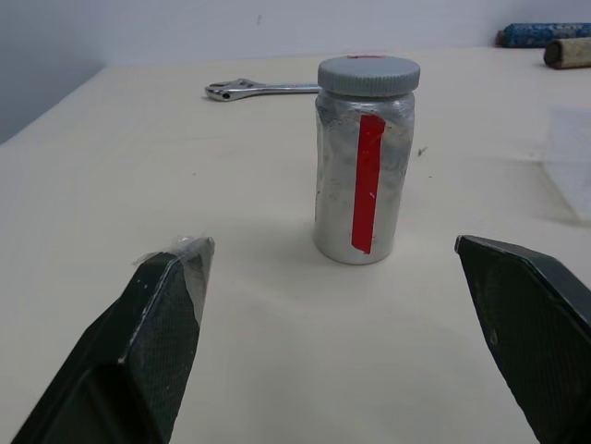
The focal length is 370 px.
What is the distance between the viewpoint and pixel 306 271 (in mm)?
204

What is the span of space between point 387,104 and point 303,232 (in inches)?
3.79

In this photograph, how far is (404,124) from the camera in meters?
0.17

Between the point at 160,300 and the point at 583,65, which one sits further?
the point at 583,65

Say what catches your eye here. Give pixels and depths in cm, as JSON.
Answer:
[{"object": "jar", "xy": [363, 176], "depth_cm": 18.3}]

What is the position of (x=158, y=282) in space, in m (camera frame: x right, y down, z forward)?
(-0.026, 0.011, 0.068)

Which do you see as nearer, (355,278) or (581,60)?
(355,278)

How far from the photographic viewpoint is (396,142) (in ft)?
0.58

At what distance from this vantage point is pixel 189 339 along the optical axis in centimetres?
7.9

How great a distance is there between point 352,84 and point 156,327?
0.14m

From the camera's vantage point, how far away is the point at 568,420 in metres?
0.06

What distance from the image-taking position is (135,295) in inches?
2.59

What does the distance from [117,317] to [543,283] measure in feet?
0.25

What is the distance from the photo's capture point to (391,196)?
19.4cm

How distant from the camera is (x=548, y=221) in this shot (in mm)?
234

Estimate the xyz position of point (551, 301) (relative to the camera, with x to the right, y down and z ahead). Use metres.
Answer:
(0.046, 0.014, 0.064)

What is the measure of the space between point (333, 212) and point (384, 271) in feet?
0.14

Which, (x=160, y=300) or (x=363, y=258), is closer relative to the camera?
(x=160, y=300)
